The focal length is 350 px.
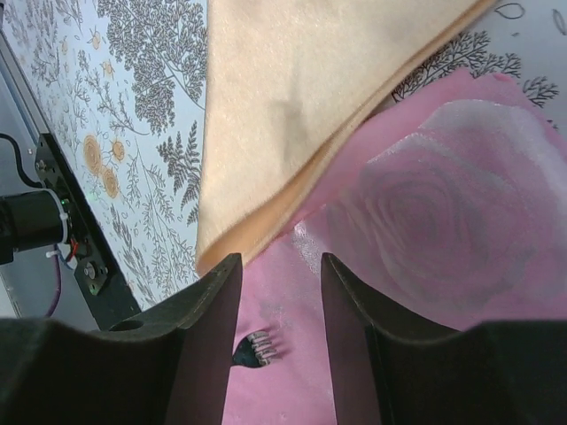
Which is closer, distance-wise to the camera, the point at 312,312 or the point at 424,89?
the point at 424,89

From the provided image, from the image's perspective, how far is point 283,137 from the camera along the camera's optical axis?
181mm

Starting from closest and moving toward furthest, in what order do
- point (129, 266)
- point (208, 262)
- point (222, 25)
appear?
1. point (222, 25)
2. point (208, 262)
3. point (129, 266)

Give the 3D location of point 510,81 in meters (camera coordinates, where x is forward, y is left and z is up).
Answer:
(0.101, -0.067, 0.040)

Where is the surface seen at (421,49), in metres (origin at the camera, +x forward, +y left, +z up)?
(0.133, -0.053, 0.065)

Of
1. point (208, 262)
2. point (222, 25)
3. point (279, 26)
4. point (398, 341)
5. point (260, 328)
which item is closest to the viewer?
point (398, 341)

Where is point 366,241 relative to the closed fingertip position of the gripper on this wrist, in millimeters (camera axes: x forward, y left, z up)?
(3, -38, 8)

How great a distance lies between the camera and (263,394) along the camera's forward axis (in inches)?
9.26

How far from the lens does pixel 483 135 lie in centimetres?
10.3

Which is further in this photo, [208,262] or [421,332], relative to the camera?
[208,262]

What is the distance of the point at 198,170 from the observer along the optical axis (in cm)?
23.8

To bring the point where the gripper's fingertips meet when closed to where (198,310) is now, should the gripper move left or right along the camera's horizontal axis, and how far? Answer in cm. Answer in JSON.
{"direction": "left", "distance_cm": 1.9}

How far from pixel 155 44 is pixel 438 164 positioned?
21.8cm

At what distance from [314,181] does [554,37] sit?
98 millimetres

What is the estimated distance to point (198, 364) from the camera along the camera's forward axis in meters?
0.08

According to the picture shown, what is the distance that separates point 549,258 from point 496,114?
4.5 centimetres

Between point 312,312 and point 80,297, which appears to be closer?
point 312,312

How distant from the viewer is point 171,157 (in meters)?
0.26

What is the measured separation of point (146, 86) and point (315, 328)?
211mm

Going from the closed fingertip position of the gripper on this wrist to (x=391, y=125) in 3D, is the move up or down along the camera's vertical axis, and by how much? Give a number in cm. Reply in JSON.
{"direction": "up", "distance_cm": 5.3}

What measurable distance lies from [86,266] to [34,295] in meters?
0.31

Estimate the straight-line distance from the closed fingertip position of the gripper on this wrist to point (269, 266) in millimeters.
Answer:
51

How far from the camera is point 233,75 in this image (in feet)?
0.65

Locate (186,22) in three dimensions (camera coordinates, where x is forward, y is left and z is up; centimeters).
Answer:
(21.8, 6.1, 12.2)

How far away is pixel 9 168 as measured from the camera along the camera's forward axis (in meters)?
0.55

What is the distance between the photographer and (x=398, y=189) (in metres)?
0.13

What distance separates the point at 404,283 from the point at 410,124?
0.07m
